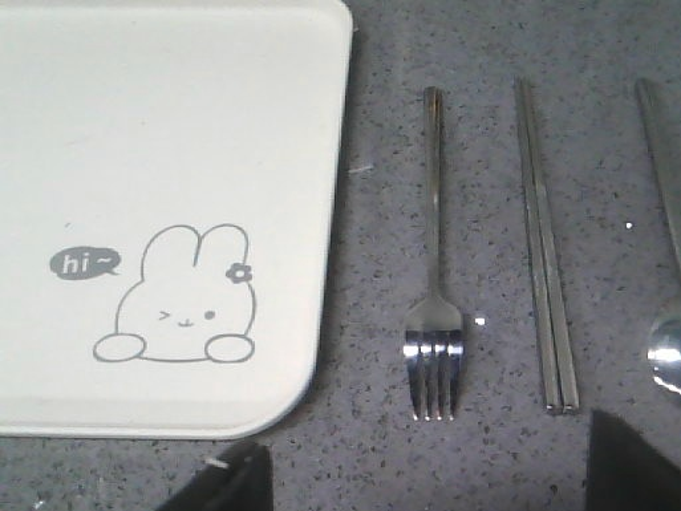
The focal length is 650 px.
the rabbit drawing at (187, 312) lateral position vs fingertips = 11 cm to the left.
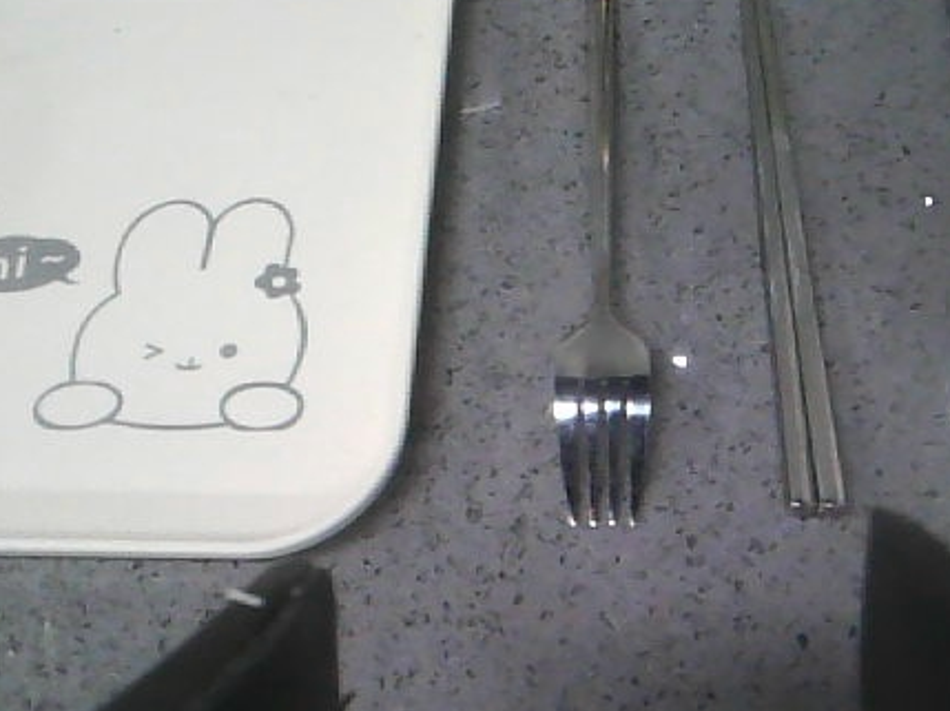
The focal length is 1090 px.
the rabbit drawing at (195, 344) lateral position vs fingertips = 11 cm to the left.
